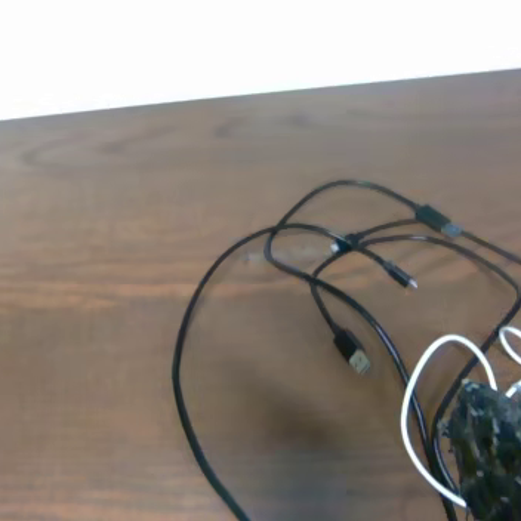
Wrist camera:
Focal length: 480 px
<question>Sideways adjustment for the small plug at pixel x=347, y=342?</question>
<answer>right 10.6 centimetres</answer>
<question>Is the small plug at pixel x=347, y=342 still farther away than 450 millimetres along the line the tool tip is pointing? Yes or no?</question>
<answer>no</answer>
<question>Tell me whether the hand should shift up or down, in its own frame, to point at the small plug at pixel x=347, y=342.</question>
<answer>down</answer>
